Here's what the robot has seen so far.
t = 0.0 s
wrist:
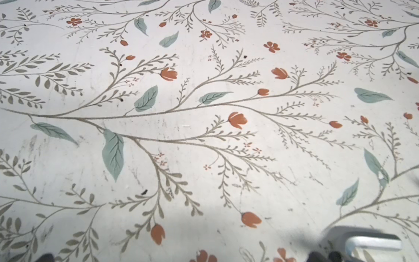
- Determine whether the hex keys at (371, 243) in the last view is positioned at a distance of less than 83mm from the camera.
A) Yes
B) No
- B
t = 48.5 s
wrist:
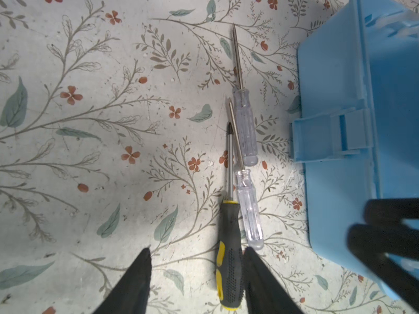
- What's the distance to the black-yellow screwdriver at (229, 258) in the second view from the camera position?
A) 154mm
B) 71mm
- A
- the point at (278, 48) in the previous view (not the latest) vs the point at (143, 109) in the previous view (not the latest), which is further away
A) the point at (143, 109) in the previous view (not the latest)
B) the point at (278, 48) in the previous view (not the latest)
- B
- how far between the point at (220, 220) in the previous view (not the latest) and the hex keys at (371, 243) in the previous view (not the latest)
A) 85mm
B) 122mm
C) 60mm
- A
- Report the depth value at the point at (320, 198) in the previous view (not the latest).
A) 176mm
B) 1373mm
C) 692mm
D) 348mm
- A
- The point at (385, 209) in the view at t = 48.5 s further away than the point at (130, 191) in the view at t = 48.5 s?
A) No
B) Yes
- A
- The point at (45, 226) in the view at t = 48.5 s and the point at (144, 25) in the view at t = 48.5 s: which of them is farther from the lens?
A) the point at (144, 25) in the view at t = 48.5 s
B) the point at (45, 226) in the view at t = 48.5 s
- A
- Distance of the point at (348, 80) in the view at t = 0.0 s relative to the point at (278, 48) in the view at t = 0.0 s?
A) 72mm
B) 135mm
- A
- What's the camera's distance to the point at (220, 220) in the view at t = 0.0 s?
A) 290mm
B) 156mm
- B
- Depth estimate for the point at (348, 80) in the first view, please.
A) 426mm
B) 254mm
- B
